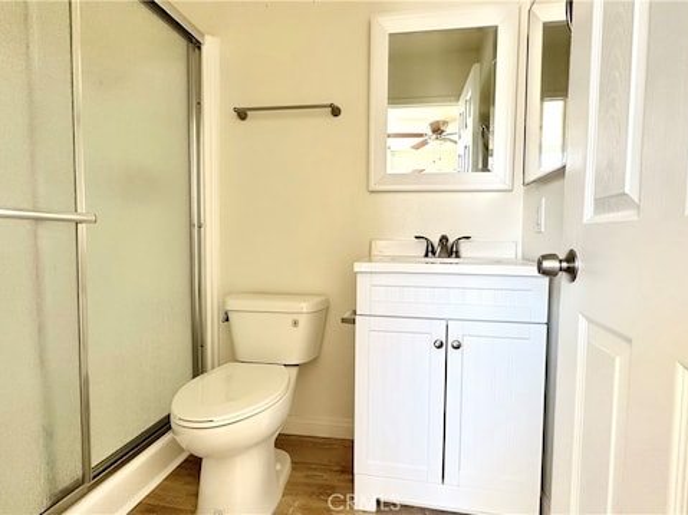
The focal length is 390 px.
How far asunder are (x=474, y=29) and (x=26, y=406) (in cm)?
199

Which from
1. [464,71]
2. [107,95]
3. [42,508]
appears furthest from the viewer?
[464,71]

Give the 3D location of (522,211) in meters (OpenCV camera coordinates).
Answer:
(0.73, -0.19, 1.56)

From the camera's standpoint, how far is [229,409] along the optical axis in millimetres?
1124

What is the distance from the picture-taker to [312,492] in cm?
139

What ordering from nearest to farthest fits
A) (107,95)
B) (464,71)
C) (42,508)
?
(42,508), (107,95), (464,71)

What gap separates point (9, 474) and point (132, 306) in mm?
576

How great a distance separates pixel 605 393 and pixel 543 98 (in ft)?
3.83

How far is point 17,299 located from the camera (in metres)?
1.06

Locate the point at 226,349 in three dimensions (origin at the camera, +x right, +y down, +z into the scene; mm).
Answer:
(-549, 432, 1843)

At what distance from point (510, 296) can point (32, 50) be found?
1.52 meters

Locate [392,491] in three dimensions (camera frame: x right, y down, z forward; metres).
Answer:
(0.16, 0.76, 1.26)

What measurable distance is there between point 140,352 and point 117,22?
1176 millimetres

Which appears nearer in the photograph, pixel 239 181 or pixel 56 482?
pixel 56 482

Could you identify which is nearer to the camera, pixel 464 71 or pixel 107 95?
pixel 107 95

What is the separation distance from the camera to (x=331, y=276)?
1.74 m

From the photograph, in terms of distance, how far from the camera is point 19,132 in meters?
1.06

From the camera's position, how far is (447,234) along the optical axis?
1632mm

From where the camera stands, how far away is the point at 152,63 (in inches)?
60.5

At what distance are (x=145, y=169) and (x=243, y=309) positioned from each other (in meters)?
0.65

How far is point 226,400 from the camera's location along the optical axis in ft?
3.86

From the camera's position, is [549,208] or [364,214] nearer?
[549,208]

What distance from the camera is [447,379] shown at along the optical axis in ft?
3.94
